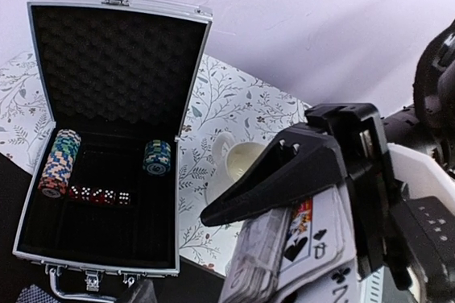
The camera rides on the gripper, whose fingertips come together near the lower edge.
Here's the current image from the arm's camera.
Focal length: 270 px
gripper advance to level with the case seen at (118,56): 256 mm.
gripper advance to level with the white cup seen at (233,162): 273 mm.
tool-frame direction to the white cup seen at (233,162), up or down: Down.
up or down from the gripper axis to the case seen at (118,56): Up.
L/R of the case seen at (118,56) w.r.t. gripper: Left.
